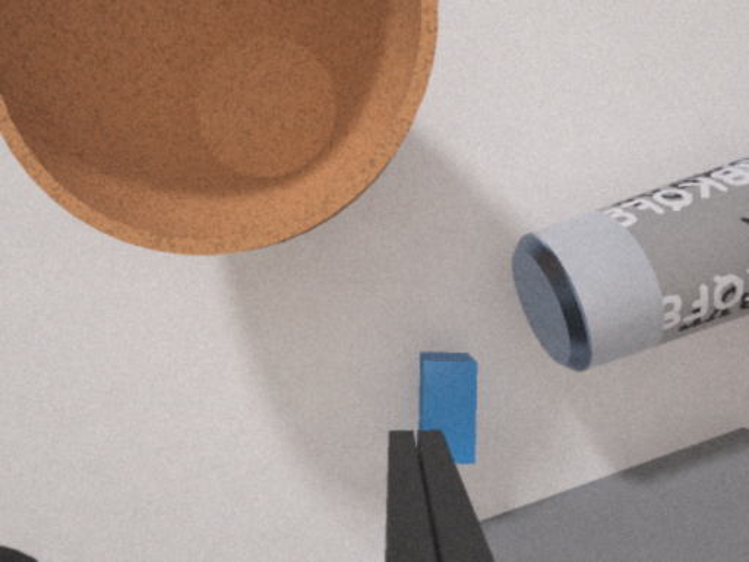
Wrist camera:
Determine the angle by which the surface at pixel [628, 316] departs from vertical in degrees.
72°.

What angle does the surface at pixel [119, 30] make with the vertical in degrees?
31°.

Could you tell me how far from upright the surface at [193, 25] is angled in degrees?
38°.

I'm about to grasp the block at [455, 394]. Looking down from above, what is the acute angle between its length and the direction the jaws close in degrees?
88°.

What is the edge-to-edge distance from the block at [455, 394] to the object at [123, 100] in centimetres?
6.7 cm.

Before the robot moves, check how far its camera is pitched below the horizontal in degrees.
88°.

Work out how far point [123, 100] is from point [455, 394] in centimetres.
16.7 cm.

